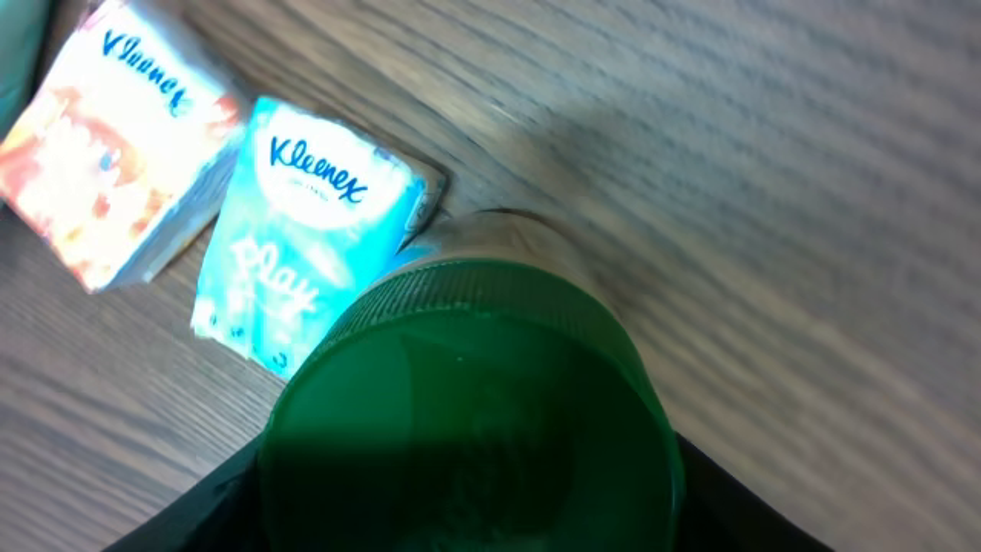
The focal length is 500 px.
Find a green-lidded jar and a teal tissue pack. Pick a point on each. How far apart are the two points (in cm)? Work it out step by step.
Green-lidded jar: at (471, 436), depth: about 6.8 cm
Teal tissue pack: at (331, 198), depth: about 13.3 cm
Offset across the image: about 5.8 cm
Depth offset = 13.3 - 6.8 = 6.5 cm
Total distance = sqrt(offset across the image^2 + depth offset^2) = sqrt(5.8^2 + 6.5^2) = 8.7 cm
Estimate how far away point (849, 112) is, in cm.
13.5
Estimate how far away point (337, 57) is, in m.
0.153
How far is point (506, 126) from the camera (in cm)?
15.0
